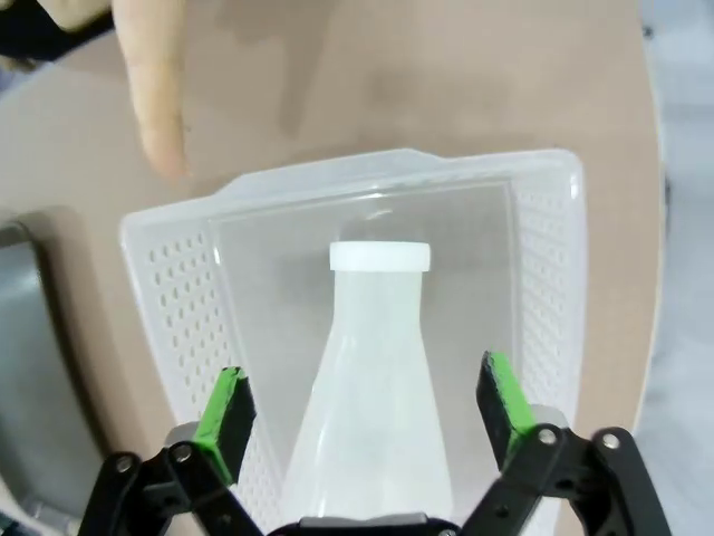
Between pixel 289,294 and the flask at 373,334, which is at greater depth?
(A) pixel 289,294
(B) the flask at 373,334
A
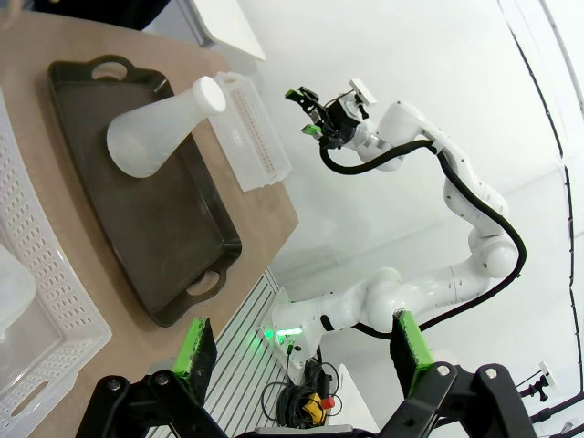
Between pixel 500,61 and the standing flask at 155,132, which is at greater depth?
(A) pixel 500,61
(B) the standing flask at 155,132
A
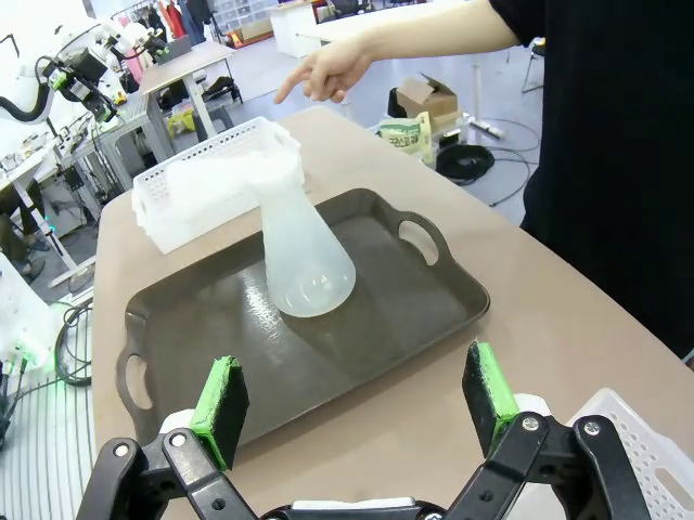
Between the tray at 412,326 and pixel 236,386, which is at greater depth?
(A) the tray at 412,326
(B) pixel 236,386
A
